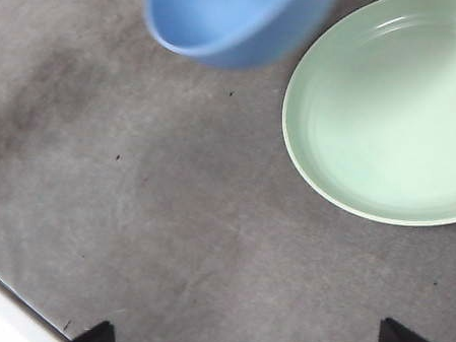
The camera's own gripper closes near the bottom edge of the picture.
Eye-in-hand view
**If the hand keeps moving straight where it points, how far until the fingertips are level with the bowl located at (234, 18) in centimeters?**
Around 30.2 centimetres forward.

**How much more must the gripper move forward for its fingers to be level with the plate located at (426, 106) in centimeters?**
Looks like 25.7 centimetres.

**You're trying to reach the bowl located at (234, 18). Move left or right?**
Pretty sure it's left.

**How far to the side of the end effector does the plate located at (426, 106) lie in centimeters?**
My estimate is 13.7 centimetres to the right.

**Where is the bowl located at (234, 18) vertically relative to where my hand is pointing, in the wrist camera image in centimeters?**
You need 9.3 centimetres up.

